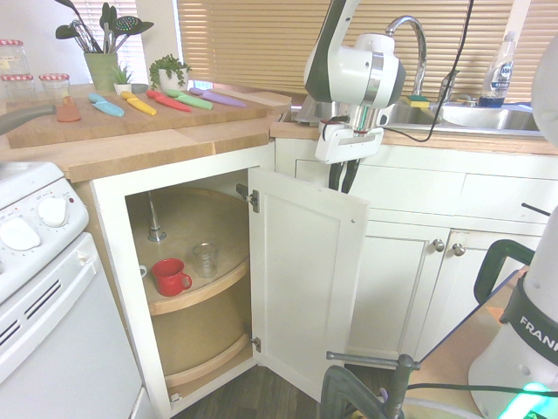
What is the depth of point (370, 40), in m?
0.635
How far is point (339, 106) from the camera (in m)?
0.723
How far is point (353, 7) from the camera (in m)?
0.507
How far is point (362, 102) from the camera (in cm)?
61.4
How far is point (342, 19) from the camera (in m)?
0.520
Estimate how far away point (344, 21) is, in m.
0.522
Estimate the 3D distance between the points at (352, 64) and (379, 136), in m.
0.258
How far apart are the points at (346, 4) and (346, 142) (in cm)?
27.8
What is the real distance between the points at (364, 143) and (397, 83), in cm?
20.1
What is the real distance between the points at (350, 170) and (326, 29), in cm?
34.3
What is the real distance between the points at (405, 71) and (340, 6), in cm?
16.6
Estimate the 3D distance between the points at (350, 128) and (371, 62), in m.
0.158
